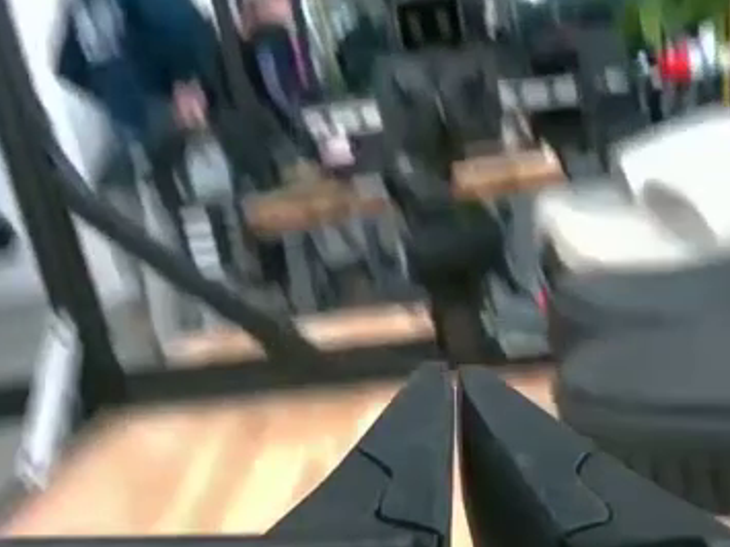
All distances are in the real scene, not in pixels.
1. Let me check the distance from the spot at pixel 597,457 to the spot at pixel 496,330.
Approx. 54.5 cm.
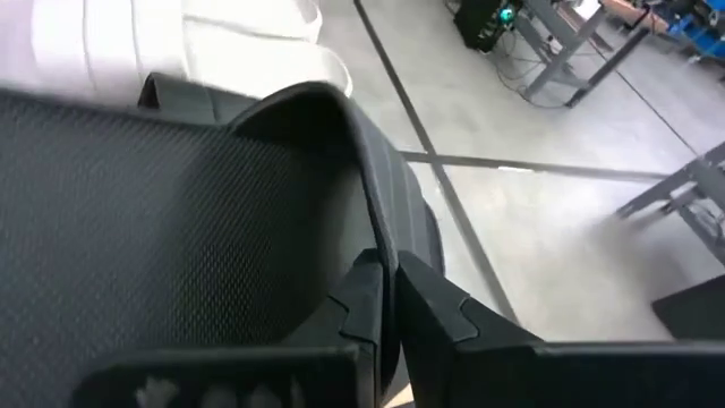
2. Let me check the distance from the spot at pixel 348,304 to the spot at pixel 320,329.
Approx. 1.0 cm.
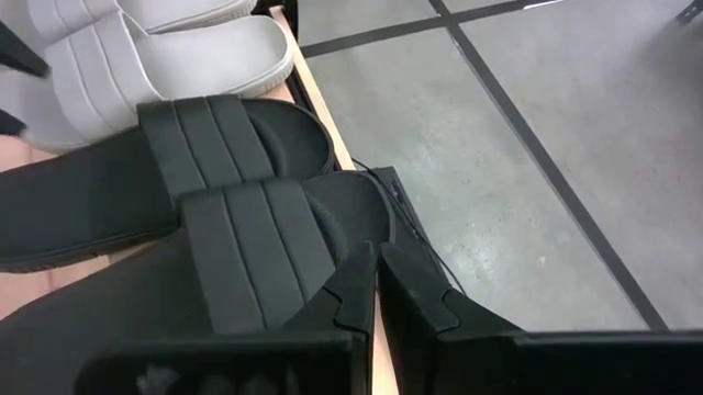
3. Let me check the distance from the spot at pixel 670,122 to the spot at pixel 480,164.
Approx. 110.1 cm.
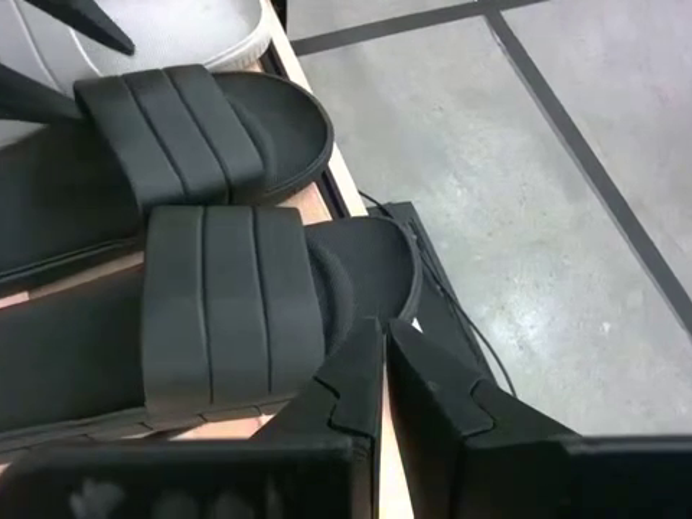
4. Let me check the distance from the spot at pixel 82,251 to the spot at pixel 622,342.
Approx. 150.3 cm.
